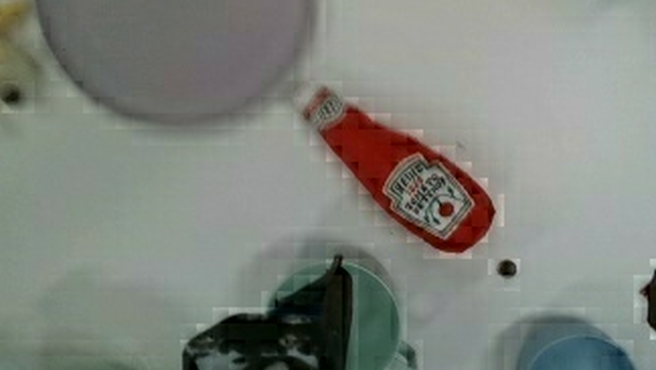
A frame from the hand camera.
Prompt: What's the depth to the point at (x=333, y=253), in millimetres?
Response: Estimated at 551 millimetres.

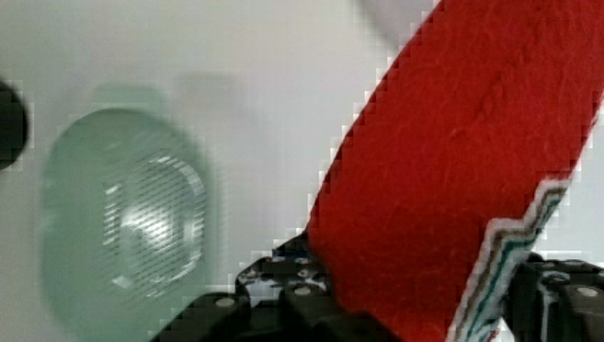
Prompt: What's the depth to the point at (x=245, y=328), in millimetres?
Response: Estimated at 100 millimetres.

